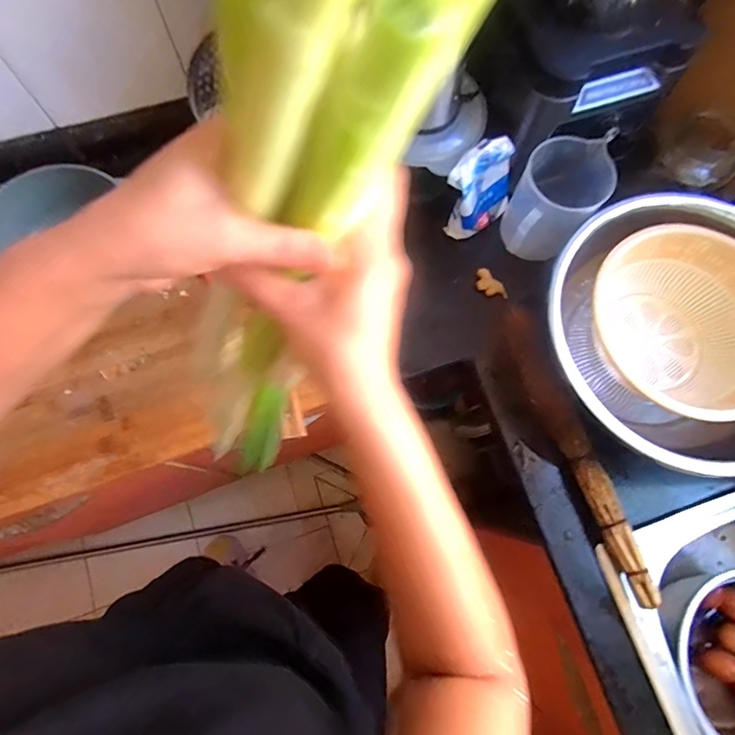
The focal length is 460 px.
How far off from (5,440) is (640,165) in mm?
966

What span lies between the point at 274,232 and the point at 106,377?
511mm

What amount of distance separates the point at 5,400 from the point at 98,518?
4.082 feet

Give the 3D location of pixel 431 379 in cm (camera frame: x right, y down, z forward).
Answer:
(17.9, 3.5, 129.2)

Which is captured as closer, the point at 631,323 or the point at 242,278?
the point at 242,278

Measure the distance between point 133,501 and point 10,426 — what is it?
814mm

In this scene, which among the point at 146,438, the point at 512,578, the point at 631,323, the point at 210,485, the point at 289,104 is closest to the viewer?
the point at 289,104

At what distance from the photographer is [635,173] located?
2.296ft

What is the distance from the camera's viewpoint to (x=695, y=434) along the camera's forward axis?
0.601 m

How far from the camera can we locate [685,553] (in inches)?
29.02

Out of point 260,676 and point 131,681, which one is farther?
point 260,676

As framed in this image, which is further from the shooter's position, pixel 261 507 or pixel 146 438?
pixel 261 507

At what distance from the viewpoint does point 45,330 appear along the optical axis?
0.228 metres

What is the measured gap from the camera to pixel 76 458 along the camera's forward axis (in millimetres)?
592

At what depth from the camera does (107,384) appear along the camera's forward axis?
0.617 metres

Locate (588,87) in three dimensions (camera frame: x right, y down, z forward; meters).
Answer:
(0.275, -0.349, 0.574)

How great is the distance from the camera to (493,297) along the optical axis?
67.8cm

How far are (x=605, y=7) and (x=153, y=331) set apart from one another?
27.25 inches

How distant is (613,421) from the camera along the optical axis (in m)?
0.544

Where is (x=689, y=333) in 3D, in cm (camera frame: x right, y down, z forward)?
(46.0, -4.8, 65.8)

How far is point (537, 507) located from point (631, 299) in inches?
13.09

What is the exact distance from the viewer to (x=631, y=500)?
636 millimetres

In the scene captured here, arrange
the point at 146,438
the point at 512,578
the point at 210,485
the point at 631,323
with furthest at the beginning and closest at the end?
the point at 210,485
the point at 512,578
the point at 631,323
the point at 146,438
